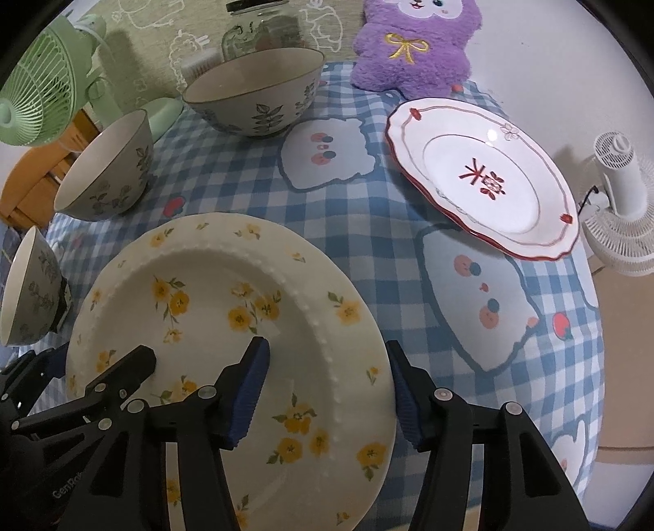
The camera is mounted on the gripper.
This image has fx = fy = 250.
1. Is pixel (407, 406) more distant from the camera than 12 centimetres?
no
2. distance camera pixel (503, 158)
The depth is 17.2 centimetres.
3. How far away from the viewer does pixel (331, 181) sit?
Its depth is about 17.5 centimetres.
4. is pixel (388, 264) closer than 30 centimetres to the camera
yes
